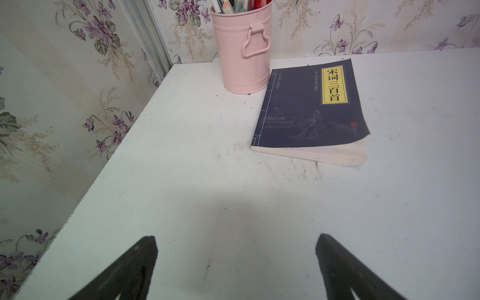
Are my finger tips less than 10 cm off from the pink pen cup seen at <242, 30>? True or false? Answer: False
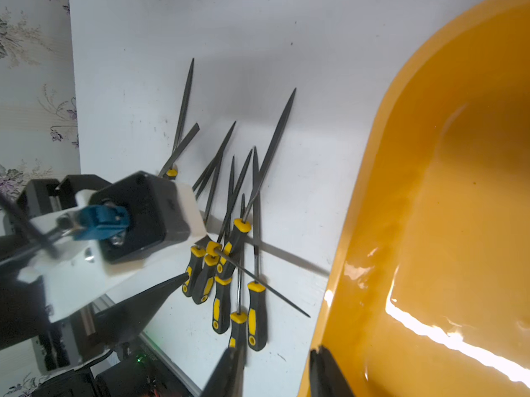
Are my finger tips less than 10 cm off from the shallow yellow plastic tray seen at <493, 324>? True or false? Answer: False
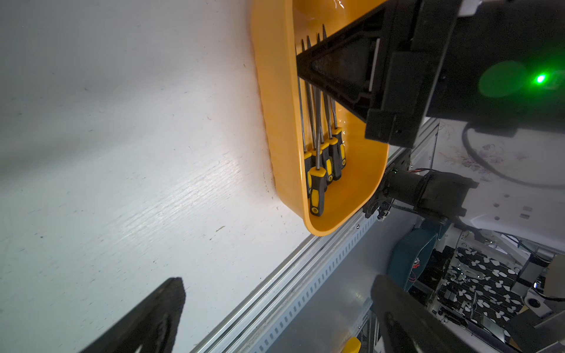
Are my finger tips less than 31 cm off from the shallow yellow plastic storage box seen at <283, 20>? True or false? Answer: True
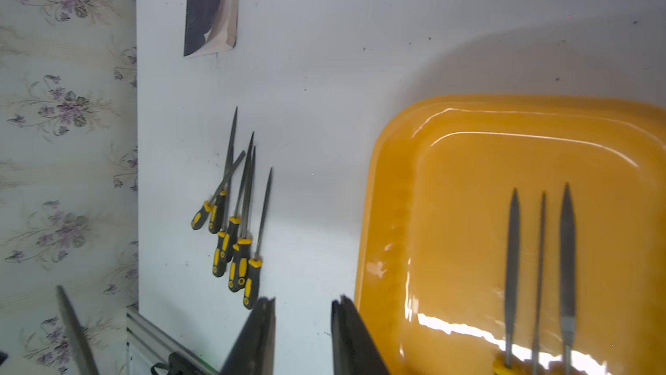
Are my finger tips less than 30 cm off from the thin steel blade seen at <513, 240>? True or false? Answer: True
